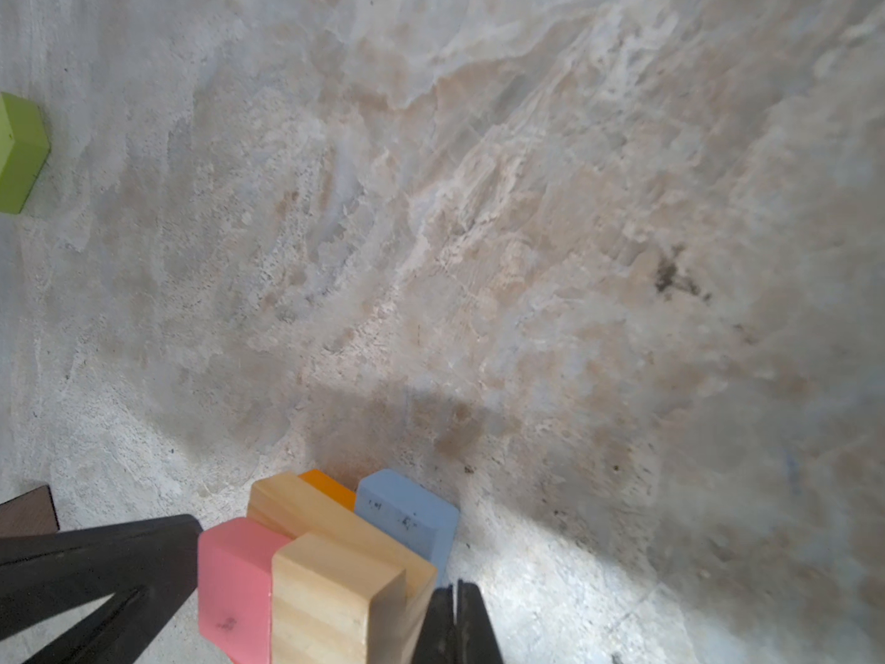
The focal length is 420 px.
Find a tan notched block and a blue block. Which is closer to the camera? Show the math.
Tan notched block: pixel (330, 609), depth ≈ 9.4 cm
Blue block: pixel (407, 518), depth ≈ 11.8 cm
Depths: 9.4 < 11.8
Closer to the camera: tan notched block
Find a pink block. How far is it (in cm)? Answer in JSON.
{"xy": [232, 584], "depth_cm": 10.9}
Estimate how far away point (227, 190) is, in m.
0.167
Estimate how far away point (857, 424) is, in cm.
8.2
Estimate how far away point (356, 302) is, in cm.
14.1
